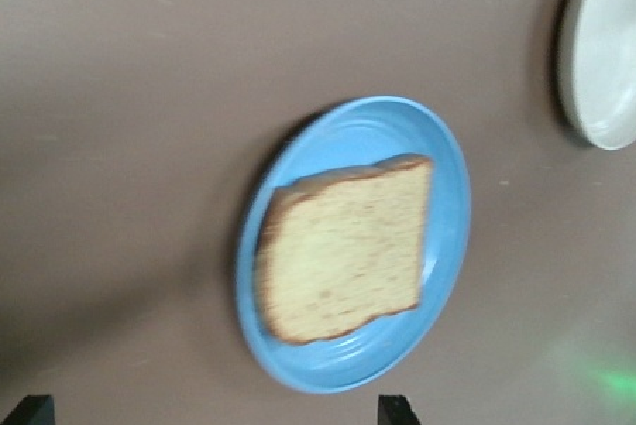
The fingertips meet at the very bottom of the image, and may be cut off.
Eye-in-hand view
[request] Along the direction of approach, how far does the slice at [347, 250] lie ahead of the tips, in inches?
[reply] roughly 6.8 in
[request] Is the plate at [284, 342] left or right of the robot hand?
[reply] right
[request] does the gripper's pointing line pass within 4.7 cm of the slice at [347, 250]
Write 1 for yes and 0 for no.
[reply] 0
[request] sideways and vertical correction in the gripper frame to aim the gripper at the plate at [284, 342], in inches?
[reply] right 1.1 in and down 1.5 in
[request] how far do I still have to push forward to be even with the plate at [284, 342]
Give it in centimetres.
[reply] roughly 16.0 cm
